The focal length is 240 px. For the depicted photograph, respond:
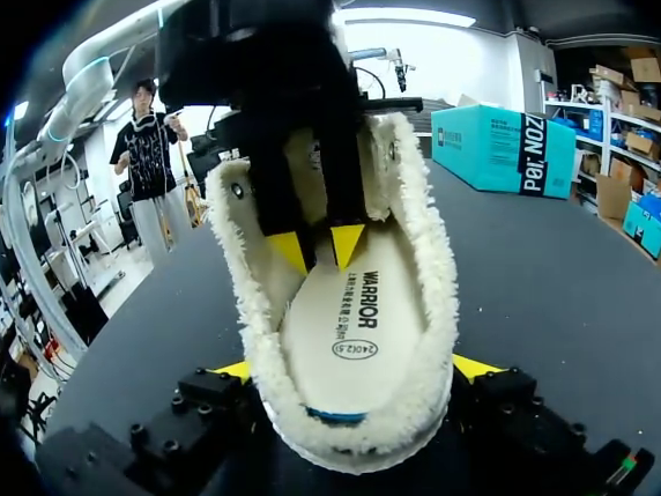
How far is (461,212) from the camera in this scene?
0.265m

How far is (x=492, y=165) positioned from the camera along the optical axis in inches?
12.25

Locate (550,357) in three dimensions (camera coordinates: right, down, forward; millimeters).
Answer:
(118, 58, 80)

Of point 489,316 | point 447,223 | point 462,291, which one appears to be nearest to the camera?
point 489,316

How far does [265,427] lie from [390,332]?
67 mm

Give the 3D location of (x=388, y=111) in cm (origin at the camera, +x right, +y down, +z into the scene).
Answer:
(2.7, -6.8, 10.4)

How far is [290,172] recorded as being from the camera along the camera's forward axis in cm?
13.4

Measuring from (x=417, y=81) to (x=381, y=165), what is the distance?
10.815ft

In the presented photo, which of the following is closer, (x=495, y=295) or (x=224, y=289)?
(x=495, y=295)

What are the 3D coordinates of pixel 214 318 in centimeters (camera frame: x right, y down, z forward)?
(-8.4, 4.8, 15.5)

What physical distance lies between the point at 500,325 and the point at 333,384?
107 millimetres

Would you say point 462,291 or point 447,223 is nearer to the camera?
point 462,291

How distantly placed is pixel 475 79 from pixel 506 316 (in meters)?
3.597

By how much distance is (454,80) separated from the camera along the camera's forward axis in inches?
91.25

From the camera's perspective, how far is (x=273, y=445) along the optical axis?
7.2 centimetres

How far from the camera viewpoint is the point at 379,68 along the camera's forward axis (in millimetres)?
2087

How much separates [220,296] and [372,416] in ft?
0.517

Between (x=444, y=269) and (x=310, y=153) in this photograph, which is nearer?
(x=444, y=269)

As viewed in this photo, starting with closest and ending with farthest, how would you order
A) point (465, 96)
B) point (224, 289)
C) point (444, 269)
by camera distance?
1. point (444, 269)
2. point (224, 289)
3. point (465, 96)

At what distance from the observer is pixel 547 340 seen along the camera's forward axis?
0.090 m

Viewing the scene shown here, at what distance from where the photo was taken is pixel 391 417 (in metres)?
0.055

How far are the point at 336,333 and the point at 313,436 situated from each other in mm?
43

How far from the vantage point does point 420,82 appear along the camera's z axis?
7.995 feet
